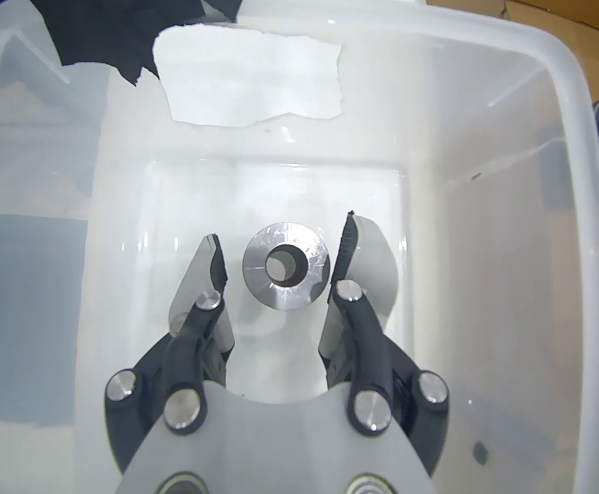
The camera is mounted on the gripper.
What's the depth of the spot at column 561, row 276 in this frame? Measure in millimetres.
83 millimetres

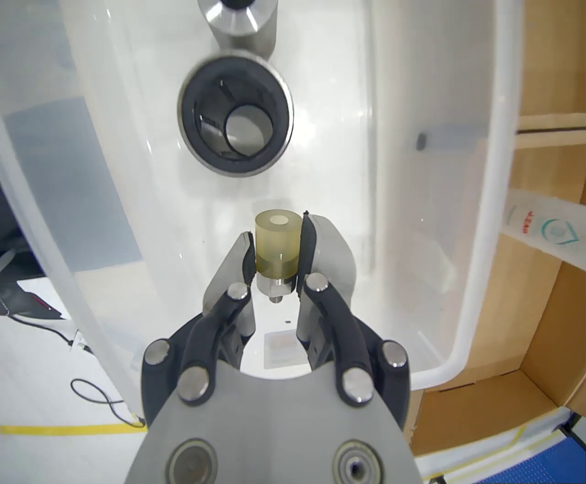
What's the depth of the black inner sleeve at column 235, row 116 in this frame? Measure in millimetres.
155 millimetres

